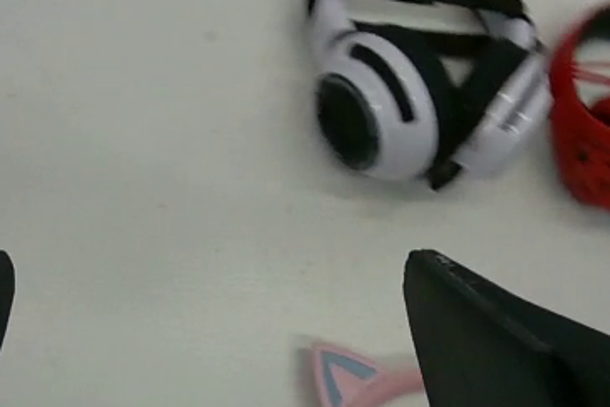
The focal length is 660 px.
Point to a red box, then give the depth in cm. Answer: I can't tell, because I don't see any red box.
